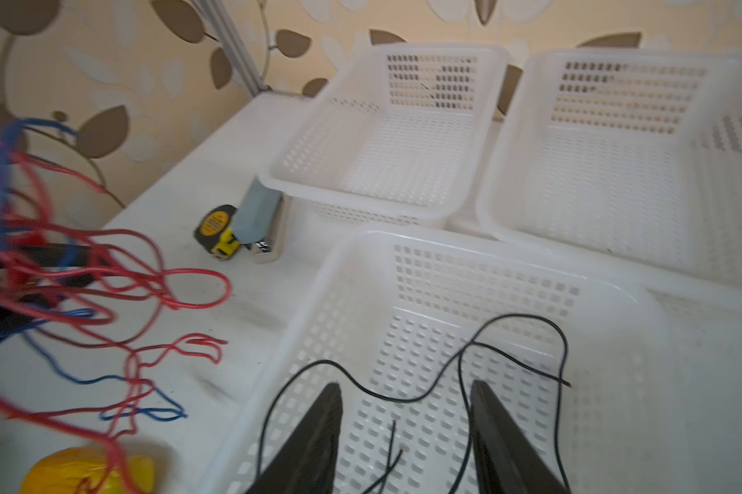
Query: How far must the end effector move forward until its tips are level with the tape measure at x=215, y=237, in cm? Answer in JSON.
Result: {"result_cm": 29.6}
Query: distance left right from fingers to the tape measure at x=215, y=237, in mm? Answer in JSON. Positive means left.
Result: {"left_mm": 267}
